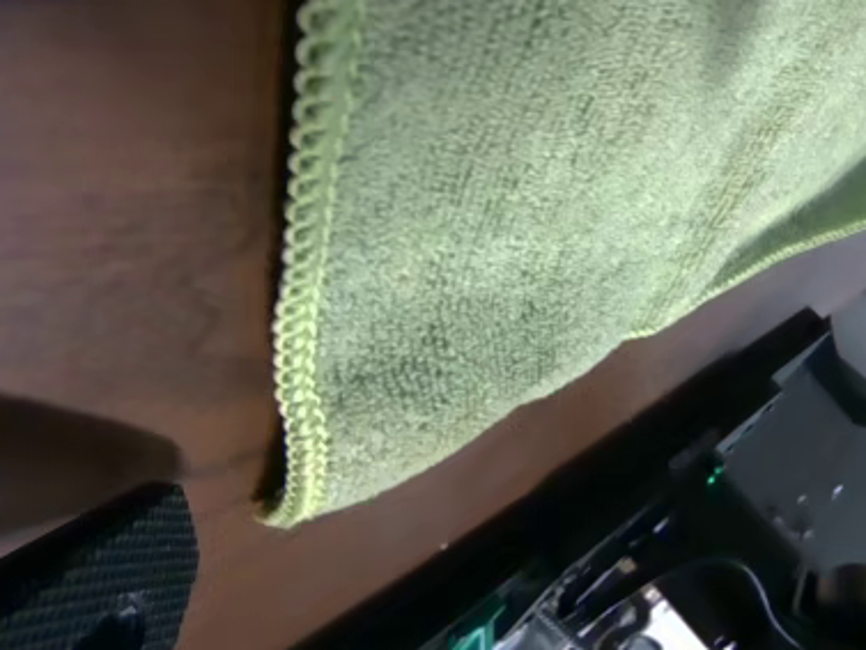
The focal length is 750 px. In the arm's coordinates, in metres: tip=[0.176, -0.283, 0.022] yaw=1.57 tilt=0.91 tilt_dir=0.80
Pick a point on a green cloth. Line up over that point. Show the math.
Green cloth: at (655, 51)
Spot straight below the gripper: (391, 375)
Offset right in the image ~ 0.052 m
Offset up in the image ~ 0.025 m
Image right, in the arm's axes = (cos(yaw), sin(yaw)) = (cos(1.57), sin(1.57)) = (0.001, 1.000)
Image up, in the arm's axes = (-sin(yaw), cos(yaw)) = (-1.000, 0.001)
Move = offset right * image right + offset up * image up = 0.052 * (0.001, 1.000) + 0.025 * (-1.000, 0.001) = (-0.025, 0.052) m
Goal = tip + move = (0.176, -0.283) + (-0.025, 0.052) = (0.151, -0.231) m
Distance to move = sqrt((-0.025)**2 + 0.052**2) = 0.058 m
Lined up to begin with (within 0.02 m)? 0.058 >= 0.02, so no
